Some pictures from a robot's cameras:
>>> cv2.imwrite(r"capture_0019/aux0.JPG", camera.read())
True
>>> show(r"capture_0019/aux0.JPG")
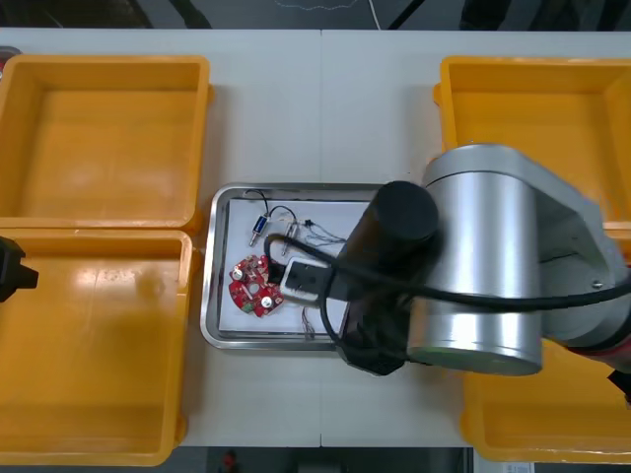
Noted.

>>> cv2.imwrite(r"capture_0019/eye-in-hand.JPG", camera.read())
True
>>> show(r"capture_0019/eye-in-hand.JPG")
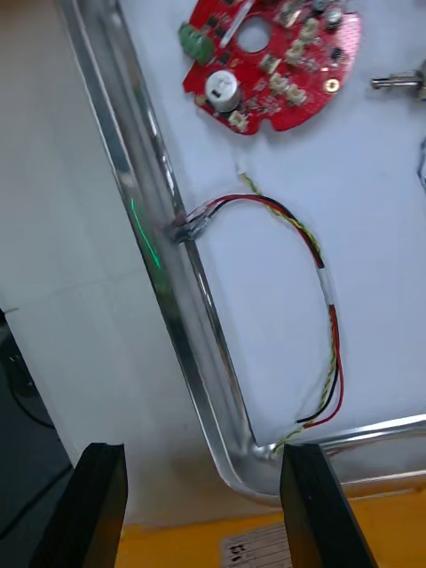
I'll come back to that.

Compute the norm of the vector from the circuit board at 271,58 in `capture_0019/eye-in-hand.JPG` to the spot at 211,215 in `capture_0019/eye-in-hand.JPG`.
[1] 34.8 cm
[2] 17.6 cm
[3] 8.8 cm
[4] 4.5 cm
[3]
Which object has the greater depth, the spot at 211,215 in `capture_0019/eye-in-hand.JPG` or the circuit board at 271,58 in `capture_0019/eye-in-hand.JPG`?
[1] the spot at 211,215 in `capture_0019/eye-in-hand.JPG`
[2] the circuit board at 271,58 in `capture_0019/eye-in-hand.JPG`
[1]
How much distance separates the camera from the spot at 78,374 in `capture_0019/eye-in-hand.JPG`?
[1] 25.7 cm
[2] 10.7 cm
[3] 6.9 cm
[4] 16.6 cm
[1]
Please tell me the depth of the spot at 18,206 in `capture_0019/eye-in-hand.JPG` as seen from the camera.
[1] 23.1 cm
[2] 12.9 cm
[1]
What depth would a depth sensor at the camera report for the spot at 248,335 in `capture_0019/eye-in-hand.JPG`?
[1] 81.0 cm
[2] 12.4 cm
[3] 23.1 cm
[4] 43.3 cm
[3]
